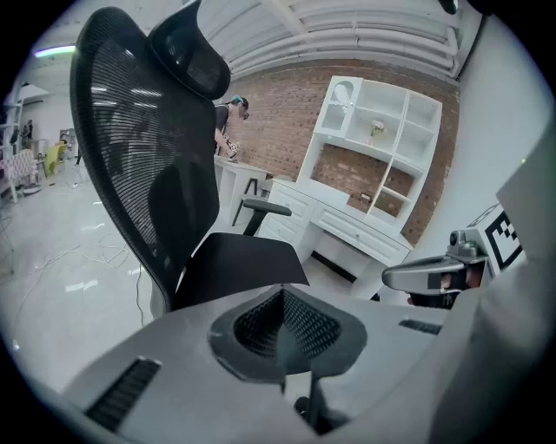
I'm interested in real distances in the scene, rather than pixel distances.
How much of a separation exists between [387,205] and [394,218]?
14.3 cm

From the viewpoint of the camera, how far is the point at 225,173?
1519mm

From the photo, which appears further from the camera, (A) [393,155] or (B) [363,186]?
(B) [363,186]

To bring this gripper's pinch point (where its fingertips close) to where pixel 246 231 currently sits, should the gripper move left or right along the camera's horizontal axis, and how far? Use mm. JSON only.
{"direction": "left", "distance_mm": 188}

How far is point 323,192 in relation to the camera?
133.9 cm

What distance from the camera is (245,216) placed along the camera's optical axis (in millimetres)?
1730

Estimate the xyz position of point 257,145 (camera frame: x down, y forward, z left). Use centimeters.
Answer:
(-118.2, 189.8, 35.0)

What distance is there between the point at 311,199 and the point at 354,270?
3.417ft

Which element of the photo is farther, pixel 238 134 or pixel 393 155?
pixel 238 134

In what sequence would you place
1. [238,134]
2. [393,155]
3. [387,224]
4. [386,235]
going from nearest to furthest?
[386,235] < [393,155] < [387,224] < [238,134]

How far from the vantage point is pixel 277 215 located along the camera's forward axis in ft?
3.33

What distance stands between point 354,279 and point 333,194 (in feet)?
3.23

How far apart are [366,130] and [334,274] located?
1.53 m

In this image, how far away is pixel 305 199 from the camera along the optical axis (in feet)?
2.81

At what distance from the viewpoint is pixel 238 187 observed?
1449 mm

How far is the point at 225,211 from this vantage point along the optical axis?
1.61 m

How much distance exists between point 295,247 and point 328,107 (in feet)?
4.22

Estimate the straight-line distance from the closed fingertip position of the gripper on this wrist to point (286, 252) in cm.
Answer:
56.9

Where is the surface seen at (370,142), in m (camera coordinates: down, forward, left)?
(-0.706, 0.956, -0.822)

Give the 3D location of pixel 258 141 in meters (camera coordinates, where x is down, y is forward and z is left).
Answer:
(-1.232, 1.875, 0.335)

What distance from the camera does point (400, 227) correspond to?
0.81 m

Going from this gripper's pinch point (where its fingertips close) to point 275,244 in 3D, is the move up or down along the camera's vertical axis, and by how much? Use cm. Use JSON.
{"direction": "down", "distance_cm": 8.0}

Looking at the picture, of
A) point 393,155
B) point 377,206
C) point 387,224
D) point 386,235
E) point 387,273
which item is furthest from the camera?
point 377,206

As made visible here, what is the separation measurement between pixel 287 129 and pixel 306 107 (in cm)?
38.1

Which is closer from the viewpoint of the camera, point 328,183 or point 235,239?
point 235,239

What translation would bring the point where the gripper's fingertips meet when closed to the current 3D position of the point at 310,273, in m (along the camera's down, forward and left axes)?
(0.503, 1.178, -0.309)

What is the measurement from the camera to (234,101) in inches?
45.34
